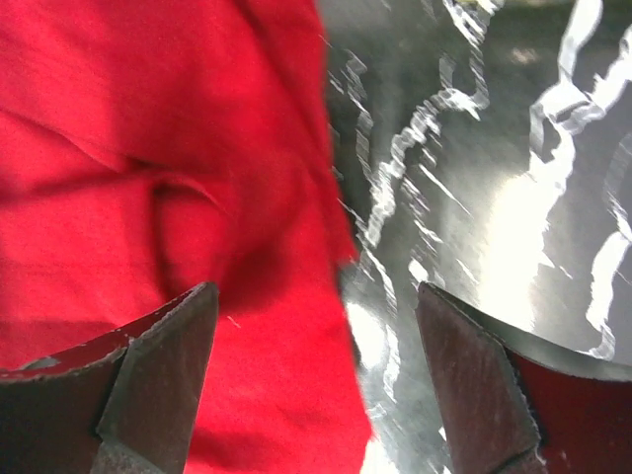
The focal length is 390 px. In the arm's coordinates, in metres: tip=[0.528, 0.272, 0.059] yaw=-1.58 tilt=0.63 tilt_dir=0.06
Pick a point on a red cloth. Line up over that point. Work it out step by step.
Red cloth: at (165, 160)
Going straight down, the gripper lands at: (320, 264)
Gap right in the image ≈ -0.069 m
Gap up in the image ≈ 0.048 m
Image right, in the arm's axes = (cos(yaw), sin(yaw)) = (cos(-1.58), sin(-1.58)) = (-0.009, -1.000)
Image up, in the arm's axes = (-sin(yaw), cos(yaw)) = (1.000, -0.009)
Move = gap right × image right + gap up × image up = -0.069 × (-0.009, -1.000) + 0.048 × (1.000, -0.009) = (0.049, 0.069) m
Target = tip + move = (0.528, 0.272) + (0.049, 0.069) = (0.577, 0.341) m
Length of the move = √(0.049² + 0.069²) = 0.085 m
Lined up before the move (within 0.02 m)? 0.085 ≥ 0.02, so no
